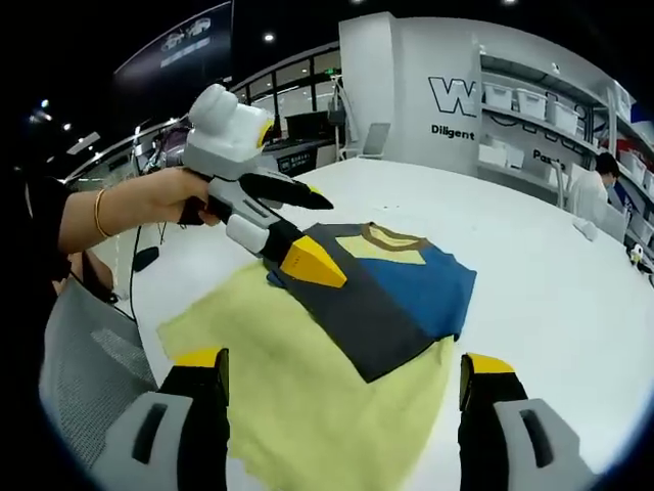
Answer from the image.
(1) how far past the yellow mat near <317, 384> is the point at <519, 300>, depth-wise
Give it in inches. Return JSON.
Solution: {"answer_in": 2.1}
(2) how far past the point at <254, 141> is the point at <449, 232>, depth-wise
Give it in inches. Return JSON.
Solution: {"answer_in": 10.7}
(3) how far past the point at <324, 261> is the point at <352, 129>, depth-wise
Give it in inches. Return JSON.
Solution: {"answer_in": 82.4}
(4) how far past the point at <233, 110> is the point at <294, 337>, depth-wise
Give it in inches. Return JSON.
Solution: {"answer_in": 4.6}
